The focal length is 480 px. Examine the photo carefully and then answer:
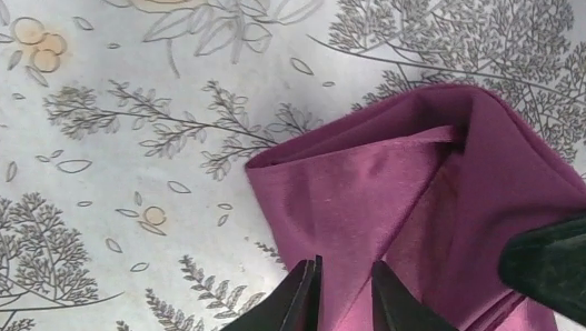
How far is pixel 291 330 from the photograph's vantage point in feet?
0.29

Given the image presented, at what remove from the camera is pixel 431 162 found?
0.16 meters

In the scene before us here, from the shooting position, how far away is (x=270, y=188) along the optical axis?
6.66 inches

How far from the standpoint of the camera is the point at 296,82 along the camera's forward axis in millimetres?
174

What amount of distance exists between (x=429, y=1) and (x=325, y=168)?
0.07 m

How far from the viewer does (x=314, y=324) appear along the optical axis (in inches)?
5.04

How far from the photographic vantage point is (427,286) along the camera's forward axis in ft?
0.55

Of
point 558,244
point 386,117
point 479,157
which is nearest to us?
point 558,244

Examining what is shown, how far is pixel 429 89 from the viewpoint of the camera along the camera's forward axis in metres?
0.16

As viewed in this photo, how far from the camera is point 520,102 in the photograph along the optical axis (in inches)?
6.95

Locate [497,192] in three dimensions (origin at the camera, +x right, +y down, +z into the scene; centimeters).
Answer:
(5.5, 0.7, 12.3)

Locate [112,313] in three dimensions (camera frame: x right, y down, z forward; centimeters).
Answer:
(-6.9, 5.8, 19.0)

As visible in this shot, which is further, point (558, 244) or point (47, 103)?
point (47, 103)

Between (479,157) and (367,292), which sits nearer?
(479,157)

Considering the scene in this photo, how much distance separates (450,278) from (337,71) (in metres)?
0.08

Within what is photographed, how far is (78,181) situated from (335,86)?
3.84 inches

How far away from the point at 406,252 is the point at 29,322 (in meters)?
0.14

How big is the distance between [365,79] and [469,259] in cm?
7.6

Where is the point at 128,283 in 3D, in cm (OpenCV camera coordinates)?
(-6.2, 4.5, 18.7)

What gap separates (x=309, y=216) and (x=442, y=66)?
0.07 metres

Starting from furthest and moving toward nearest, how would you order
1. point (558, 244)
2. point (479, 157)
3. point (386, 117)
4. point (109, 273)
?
1. point (109, 273)
2. point (386, 117)
3. point (479, 157)
4. point (558, 244)

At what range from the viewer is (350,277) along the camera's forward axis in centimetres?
16.9

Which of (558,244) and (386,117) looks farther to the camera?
(386,117)
